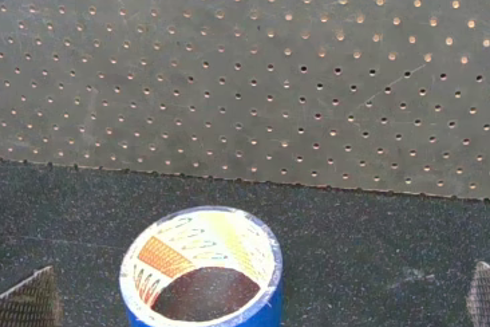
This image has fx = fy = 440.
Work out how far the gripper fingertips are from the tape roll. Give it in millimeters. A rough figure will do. 211 millimeters
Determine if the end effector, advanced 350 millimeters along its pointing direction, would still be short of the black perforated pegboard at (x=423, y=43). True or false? False
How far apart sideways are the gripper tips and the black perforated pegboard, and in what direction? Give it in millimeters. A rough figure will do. 108 millimeters right
